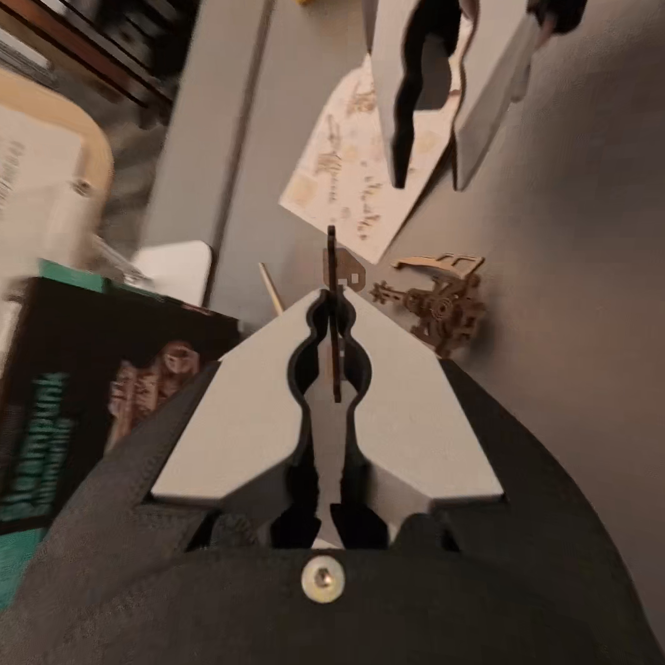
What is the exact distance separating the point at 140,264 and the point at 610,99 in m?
0.51

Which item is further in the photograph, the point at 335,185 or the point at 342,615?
the point at 335,185

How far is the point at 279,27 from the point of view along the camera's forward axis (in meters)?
0.43

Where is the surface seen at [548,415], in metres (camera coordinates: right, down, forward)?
(0.123, 0.047, 0.209)

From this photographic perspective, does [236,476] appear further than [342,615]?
Yes

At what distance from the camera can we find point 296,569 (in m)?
0.05

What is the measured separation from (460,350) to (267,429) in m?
0.19

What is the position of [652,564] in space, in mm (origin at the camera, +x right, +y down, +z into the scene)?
(152, 110, 175)

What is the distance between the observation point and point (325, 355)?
302 mm

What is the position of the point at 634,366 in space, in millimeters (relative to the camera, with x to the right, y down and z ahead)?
(159, 18, 192)

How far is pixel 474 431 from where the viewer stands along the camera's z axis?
0.250 feet

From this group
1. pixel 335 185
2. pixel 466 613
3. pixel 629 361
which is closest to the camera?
pixel 466 613

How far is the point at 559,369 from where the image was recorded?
211 mm

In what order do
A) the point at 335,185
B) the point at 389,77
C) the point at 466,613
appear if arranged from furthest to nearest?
1. the point at 335,185
2. the point at 389,77
3. the point at 466,613

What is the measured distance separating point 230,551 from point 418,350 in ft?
0.21

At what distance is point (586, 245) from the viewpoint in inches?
8.45

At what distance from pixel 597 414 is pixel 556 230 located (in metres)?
0.11

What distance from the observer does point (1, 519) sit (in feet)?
0.68

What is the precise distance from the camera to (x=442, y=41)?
0.19 m

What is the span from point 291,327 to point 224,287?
0.994 feet

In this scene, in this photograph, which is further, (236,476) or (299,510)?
(299,510)

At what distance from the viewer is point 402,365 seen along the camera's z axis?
9.4cm

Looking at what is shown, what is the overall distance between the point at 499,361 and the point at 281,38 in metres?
0.45
